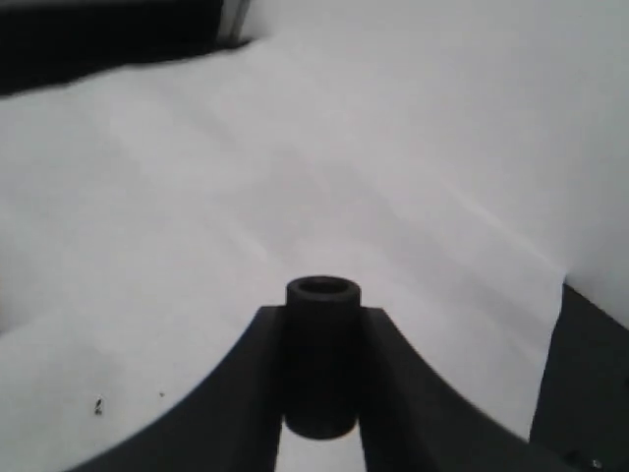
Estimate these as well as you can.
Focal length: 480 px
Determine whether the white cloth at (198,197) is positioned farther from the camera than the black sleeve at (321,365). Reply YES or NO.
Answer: YES
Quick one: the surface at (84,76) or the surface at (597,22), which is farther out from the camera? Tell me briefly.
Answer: The surface at (84,76), I'd say.
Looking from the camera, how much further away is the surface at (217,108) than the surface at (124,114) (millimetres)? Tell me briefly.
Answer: It's 93 millimetres farther away.
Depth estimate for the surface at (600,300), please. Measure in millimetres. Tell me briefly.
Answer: It's 649 millimetres away.
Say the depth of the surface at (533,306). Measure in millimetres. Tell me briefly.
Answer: Around 626 millimetres.
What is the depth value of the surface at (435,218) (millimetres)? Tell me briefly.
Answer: Close to 665 millimetres.
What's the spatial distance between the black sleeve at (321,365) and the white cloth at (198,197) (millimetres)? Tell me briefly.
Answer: Roughly 445 millimetres.
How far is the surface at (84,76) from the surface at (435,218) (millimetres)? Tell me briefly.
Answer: Roughly 489 millimetres.
